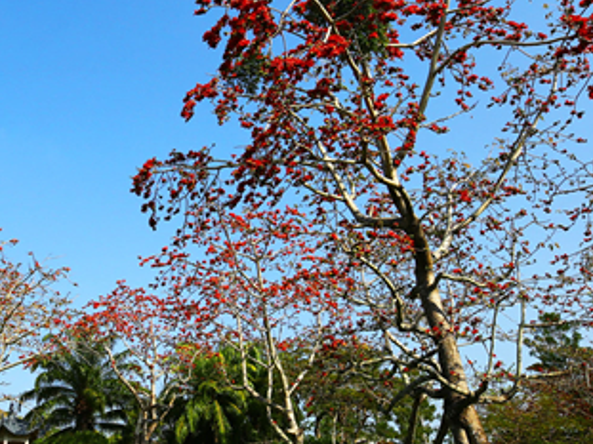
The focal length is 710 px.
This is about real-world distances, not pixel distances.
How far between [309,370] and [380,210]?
1275cm

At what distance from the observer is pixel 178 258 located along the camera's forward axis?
22.2 metres

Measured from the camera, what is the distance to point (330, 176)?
566 inches

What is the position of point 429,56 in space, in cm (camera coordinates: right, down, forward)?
(230, -302, 1363)

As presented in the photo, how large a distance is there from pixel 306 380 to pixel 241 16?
1841 cm

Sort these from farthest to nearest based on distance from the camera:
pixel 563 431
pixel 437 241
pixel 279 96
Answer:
pixel 563 431 → pixel 437 241 → pixel 279 96

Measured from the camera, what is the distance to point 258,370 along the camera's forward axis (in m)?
35.4

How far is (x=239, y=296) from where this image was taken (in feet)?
84.2

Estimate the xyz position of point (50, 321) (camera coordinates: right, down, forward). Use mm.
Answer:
(-9480, 3820, 25974)

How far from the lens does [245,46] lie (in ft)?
39.5

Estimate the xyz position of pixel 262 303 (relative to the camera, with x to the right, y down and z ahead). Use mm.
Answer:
(-1343, 2882, 25128)

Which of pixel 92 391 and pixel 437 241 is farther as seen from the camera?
pixel 92 391

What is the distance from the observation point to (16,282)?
25370mm

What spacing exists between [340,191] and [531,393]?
25.9 metres

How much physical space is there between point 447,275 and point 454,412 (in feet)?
8.57

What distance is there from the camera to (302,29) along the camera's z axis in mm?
12830

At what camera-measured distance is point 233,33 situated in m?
11.9

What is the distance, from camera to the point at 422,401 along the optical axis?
28.7m

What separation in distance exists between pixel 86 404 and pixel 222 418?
25.2ft

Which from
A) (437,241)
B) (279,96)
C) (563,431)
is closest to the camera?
(279,96)

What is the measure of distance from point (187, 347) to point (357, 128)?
65.4ft

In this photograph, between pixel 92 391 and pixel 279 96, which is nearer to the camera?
pixel 279 96

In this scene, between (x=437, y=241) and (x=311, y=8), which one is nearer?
(x=311, y=8)
